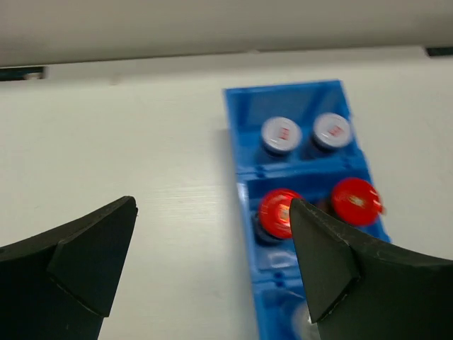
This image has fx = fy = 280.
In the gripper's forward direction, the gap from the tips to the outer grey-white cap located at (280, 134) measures 25.2 centimetres.
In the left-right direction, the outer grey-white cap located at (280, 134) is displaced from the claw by 10.0 centimetres right.
